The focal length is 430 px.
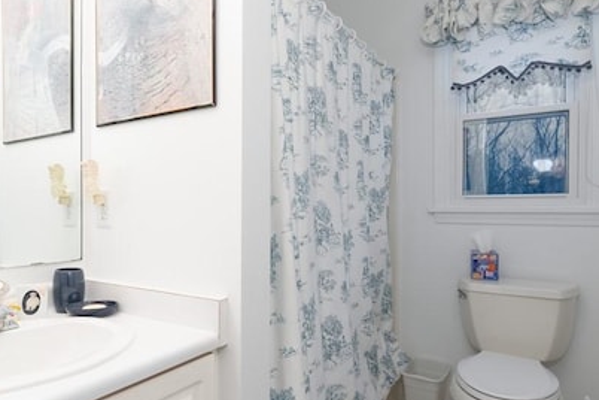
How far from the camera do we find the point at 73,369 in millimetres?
735

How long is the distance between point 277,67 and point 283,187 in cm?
36

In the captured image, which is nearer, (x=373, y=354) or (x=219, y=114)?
(x=219, y=114)

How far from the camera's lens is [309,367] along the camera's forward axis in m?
1.42

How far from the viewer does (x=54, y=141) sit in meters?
1.32

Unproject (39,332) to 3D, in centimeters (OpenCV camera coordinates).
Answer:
(-67, 34, 102)

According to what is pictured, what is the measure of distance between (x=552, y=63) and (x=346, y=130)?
1.14 metres

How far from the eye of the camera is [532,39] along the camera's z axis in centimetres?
226

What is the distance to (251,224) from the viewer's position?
1082 millimetres

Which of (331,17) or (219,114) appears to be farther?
(331,17)

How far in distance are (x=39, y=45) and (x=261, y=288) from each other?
3.39 ft

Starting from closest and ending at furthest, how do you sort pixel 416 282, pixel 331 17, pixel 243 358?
pixel 243 358
pixel 331 17
pixel 416 282

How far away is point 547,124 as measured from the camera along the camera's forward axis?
2.22 metres

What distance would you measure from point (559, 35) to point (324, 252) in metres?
1.63

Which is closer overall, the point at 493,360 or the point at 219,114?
the point at 219,114

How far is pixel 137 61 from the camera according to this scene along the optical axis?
122 cm

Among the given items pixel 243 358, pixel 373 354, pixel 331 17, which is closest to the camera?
pixel 243 358

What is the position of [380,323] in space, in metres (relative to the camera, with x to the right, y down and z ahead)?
(0.40, 0.62, 2.17)

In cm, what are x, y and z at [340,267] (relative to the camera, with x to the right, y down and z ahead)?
(15, 27, 169)

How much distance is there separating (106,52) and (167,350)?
936 mm

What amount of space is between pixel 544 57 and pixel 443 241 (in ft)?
3.34

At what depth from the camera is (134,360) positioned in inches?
32.7

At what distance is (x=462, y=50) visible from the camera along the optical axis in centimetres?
238
